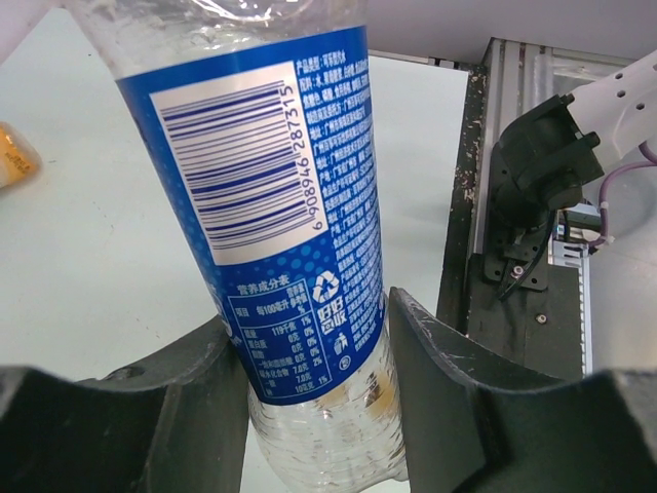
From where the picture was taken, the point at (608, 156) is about 341 millimeters away.
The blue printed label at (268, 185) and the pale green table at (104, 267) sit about 457 millimeters from each other.
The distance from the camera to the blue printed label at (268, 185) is 78 millimeters.
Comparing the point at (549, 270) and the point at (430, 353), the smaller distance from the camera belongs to the point at (430, 353).
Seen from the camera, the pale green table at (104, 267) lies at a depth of 459 millimeters.
